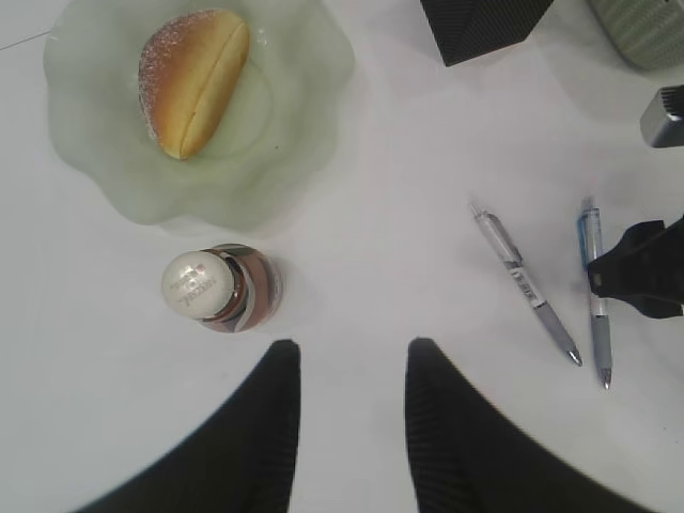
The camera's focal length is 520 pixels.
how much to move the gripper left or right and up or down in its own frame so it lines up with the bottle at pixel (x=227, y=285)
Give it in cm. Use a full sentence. To line the gripper up with the bottle at pixel (x=227, y=285) in its own frame, it should move 5.9 centimetres to the left and 3.9 centimetres down.
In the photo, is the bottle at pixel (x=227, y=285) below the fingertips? No.
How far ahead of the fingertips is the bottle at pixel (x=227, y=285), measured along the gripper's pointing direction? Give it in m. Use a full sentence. Depth-wise, along the approach, the bottle at pixel (x=227, y=285) lies in front of the fingers by 0.127 metres.
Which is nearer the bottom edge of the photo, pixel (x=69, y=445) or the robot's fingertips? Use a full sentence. Pixel (x=69, y=445) is nearer the bottom of the photo than the robot's fingertips.
